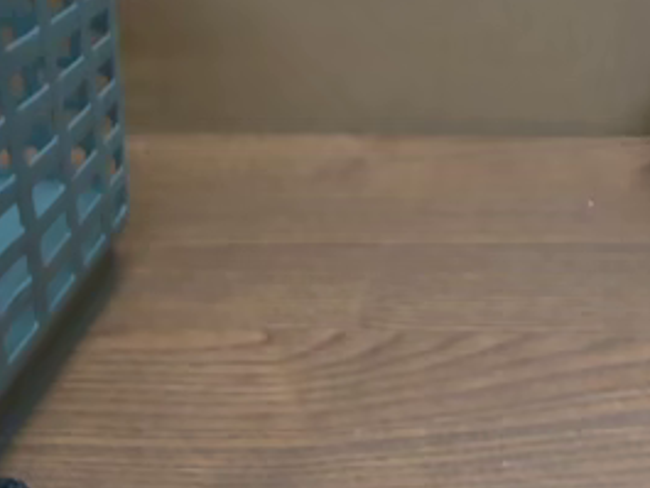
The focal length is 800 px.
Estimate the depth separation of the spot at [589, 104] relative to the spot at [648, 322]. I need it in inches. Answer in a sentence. Along the optical axis, the spot at [589, 104] is offset behind the spot at [648, 322] by 7.9 in.
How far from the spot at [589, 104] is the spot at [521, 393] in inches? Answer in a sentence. The estimated distance from the spot at [589, 104] to the spot at [521, 393] is 12.5 in.
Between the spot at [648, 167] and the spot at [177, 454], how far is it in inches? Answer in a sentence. Taking depth into account, the spot at [177, 454] and the spot at [648, 167] are 15.2 in apart.
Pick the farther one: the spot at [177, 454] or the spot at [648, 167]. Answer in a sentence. Of the spot at [177, 454] and the spot at [648, 167], the one farther from the camera is the spot at [648, 167].
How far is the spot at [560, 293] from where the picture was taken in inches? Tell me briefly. The spot at [560, 293] sits 16.7 in from the camera.
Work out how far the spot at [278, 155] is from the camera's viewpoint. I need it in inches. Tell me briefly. The depth of the spot at [278, 155] is 23.8 in.
